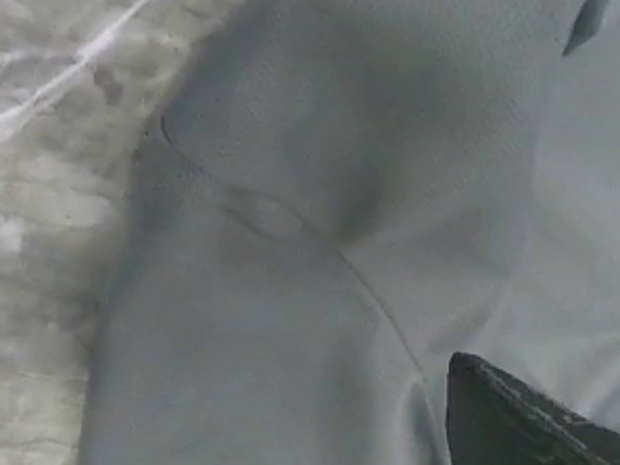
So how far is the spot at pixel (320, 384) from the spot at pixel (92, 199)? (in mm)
It's about 88 mm.
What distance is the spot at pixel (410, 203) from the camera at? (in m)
Its depth is about 0.215 m.
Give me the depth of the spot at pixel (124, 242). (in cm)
19.1 cm or so.
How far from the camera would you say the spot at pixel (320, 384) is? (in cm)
Estimated at 23.2 cm.
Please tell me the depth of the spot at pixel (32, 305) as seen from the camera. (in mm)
189 mm.
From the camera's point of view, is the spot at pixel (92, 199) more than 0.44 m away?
no
